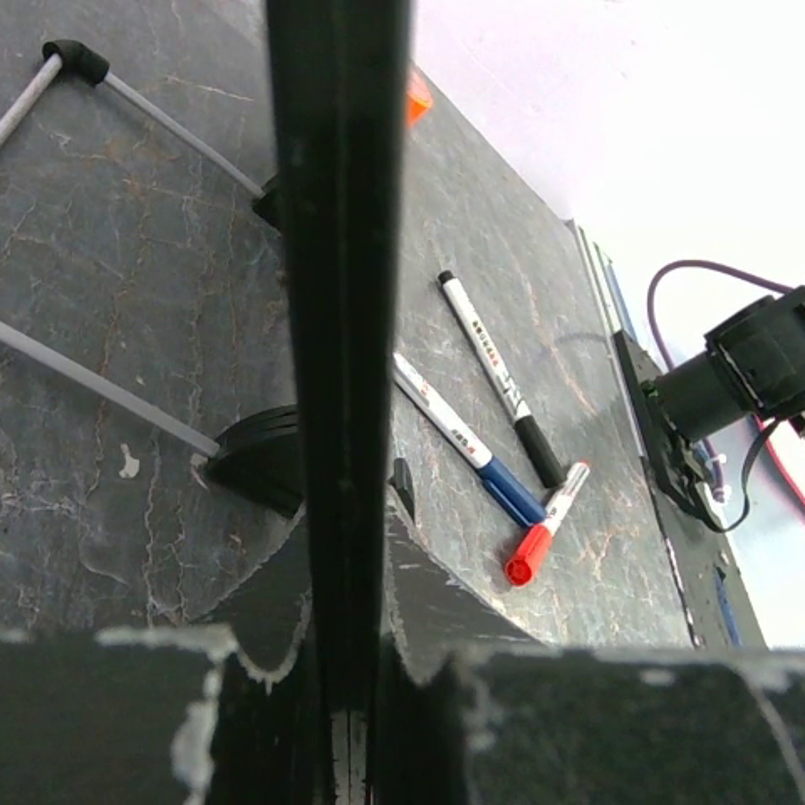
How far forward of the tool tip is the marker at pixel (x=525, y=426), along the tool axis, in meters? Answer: ~0.164 meters
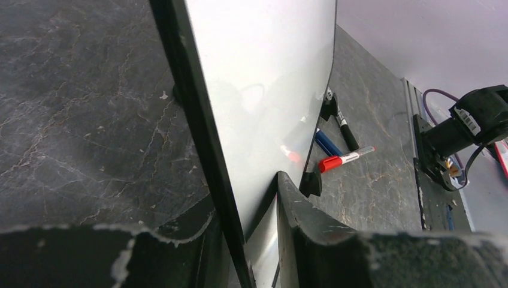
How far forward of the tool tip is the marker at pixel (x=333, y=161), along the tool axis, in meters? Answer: ~0.099 meters
